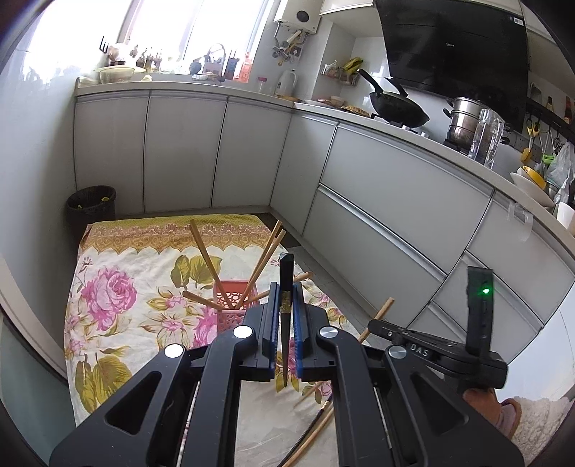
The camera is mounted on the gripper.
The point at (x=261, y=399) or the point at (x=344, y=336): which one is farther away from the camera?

the point at (x=261, y=399)

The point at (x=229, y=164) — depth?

1.169 m

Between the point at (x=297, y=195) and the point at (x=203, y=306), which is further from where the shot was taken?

the point at (x=297, y=195)

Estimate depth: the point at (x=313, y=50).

1.285 m

